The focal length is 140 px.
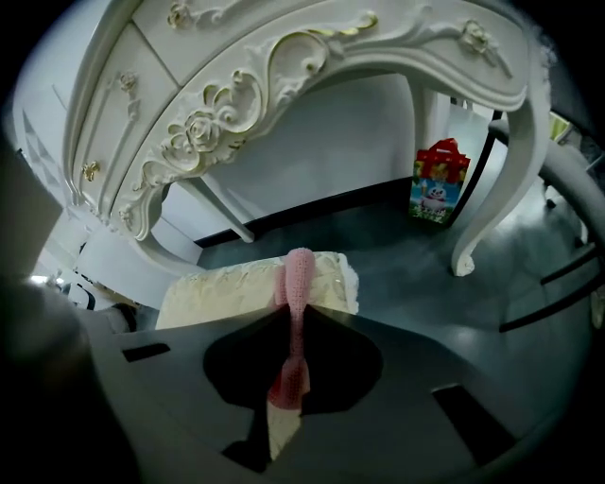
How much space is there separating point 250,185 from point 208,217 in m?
0.399

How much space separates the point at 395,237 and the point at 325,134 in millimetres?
478

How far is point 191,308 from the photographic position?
156 mm

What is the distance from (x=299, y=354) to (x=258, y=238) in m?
0.811

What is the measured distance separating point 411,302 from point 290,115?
2.412 ft

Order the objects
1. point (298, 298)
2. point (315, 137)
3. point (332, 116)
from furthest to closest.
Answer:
point (315, 137) → point (332, 116) → point (298, 298)

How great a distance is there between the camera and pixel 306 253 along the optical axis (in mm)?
108

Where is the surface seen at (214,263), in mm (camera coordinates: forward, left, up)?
(920, 615, -189)

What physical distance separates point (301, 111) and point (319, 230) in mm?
511

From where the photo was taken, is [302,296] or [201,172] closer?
[302,296]

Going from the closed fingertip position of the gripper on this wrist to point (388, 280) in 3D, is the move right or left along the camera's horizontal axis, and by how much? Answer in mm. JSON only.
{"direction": "right", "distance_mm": 317}

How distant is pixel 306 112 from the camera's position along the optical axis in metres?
0.382

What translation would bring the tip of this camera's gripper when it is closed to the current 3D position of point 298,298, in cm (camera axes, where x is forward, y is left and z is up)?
(-0.7, -0.5, 0.8)

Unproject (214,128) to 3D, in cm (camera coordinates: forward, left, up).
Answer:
(9.9, 7.8, 9.9)

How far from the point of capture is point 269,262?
0.159m

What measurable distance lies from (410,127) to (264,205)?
0.734 meters

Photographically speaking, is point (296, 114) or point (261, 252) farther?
point (261, 252)

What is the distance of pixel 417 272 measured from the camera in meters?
0.412

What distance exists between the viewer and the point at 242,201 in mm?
709

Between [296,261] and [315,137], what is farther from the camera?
[315,137]

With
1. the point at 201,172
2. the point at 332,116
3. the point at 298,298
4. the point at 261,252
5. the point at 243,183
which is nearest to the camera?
the point at 298,298

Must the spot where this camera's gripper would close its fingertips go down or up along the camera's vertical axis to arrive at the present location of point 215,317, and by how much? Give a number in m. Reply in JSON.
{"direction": "down", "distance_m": 0.038}

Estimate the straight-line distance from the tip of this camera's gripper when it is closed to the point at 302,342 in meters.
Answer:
0.032

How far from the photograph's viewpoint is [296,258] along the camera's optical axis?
0.106 m

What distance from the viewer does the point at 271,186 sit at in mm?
633

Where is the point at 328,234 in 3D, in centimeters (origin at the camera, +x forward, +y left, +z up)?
(66.9, -13.3, 0.9)

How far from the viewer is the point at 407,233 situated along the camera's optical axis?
503 millimetres
